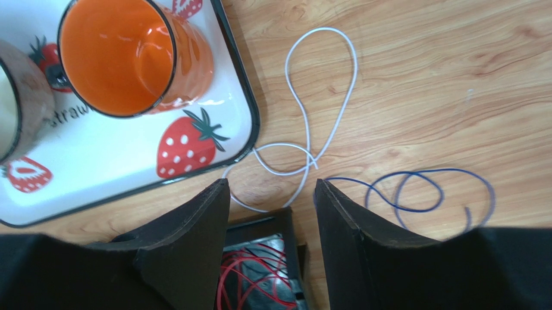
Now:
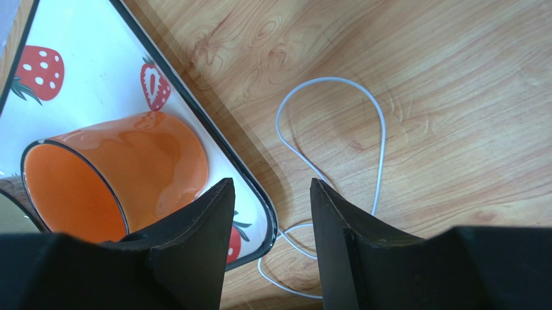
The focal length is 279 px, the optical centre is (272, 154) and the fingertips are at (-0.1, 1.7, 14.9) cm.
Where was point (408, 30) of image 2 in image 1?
[383, 23]
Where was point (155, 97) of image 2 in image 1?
[183, 9]
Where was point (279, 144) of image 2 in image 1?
[276, 76]
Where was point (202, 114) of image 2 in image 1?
[229, 33]
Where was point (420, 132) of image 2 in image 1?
[373, 89]
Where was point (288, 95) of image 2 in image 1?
[297, 40]
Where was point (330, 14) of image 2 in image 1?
out of view
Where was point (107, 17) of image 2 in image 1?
out of view
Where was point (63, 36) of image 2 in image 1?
out of view
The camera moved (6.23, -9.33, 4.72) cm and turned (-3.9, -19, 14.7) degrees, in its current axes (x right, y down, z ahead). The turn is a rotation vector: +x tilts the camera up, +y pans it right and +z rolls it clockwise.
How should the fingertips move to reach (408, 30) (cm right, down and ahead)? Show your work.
Match in image 1: (383, 23)
Lens distortion: small
Without the rotation = (383, 23) rotated by (3.9, 19, -14.7) degrees = (465, -74)
Disparity in y = -74 - 30 = -104 px
Pixels from centre = -74 - 154 = -228 px
Depth = (focal length * move down - pixels from centre * move ahead) / disparity = (279 * (-9.33) - (-228) * 4.72) / (-104) = (-2603.07 - (-1076.16)) / (-104) = -1526.91 / (-104) = 14.7 cm
Right of the camera = (x - centre x) * depth / focal length = (408 - 272) * 14.7 / 279 = 7.2 cm
Down from the camera = (y - centre y) * depth / focal length = (30 - 154) * 14.7 / 279 = -6.5 cm
From the fingertips = (right, down, depth) - fingertips = (7.2, -6.5, 14.7) - (-0.1, 1.7, 14.9) = (7.3, -8.2, -0.2) cm
Would the fingertips close on that exact spot? no
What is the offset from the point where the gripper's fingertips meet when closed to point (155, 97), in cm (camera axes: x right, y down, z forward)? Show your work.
Match in image 1: (183, 9)
Lens distortion: small
Without the rotation = (183, 9) rotated by (3.9, 19, -14.7) degrees = (241, 10)
Disparity in y = 10 - 97 = -87 px
Pixels from centre = 10 - 154 = -144 px
Depth = (focal length * move down - pixels from centre * move ahead) / disparity = (279 * (-9.33) - (-144) * 4.72) / (-87) = (-2603.07 - (-679.68)) / (-87) = -1923.39 / (-87) = 22.1 cm
Right of the camera = (x - centre x) * depth / focal length = (155 - 272) * 22.1 / 279 = -9.3 cm
Down from the camera = (y - centre y) * depth / focal length = (97 - 154) * 22.1 / 279 = -4.5 cm
From the fingertips = (right, down, depth) - fingertips = (-9.3, -4.5, 22.1) - (-0.1, 1.7, 14.9) = (-9.2, -6.2, 7.2) cm
Would the fingertips close on that exact spot? no
